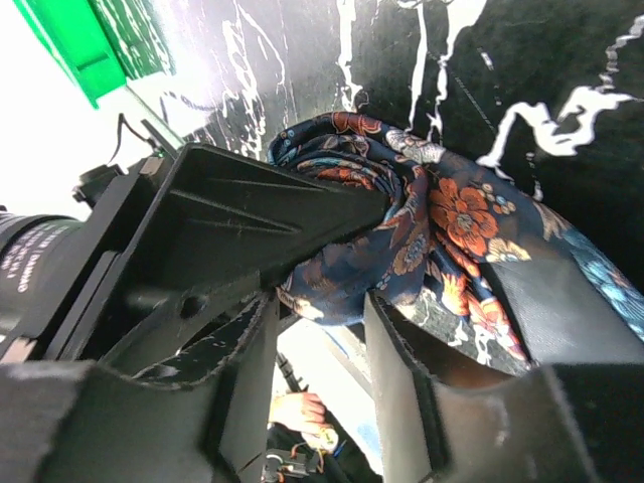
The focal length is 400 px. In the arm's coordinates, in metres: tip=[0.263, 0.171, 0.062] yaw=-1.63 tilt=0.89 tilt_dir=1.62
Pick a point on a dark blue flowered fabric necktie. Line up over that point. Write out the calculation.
Dark blue flowered fabric necktie: at (455, 218)
Spot straight below the gripper: (425, 221)
Error right in the picture ≈ 0.016 m
Error up in the picture ≈ 0.023 m
Picture right, in the arm's axes = (cos(yaw), sin(yaw)) = (cos(-1.63), sin(-1.63)) = (-0.059, -0.998)
Picture up, in the arm's axes = (-sin(yaw), cos(yaw)) = (0.998, -0.059)
Move = error right × picture right + error up × picture up = 0.016 × (-0.059, -0.998) + 0.023 × (0.998, -0.059) = (0.022, -0.017) m
Target = tip + move = (0.263, 0.171) + (0.022, -0.017) = (0.285, 0.154) m
Length of the move = √(0.022² + (-0.017)²) = 0.028 m
Lined up already (within 0.02 m)? 0.028 ≥ 0.02, so no
